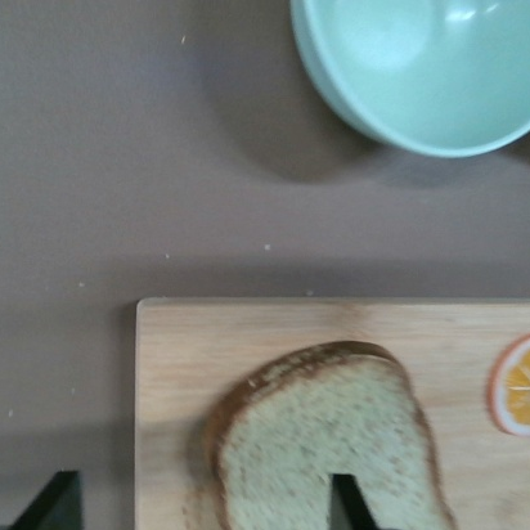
Locate a pale green bowl and estimate the distance from the camera (cm). Answer in JSON.
Answer: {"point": [444, 64], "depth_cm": 21.9}
What is the two-direction offset between the gripper axis and the wooden cutting board at [175, 423]? Report lengths in cm. Answer in JSON. Positive means right and up.
Answer: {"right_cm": -1.9, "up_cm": 0.1}
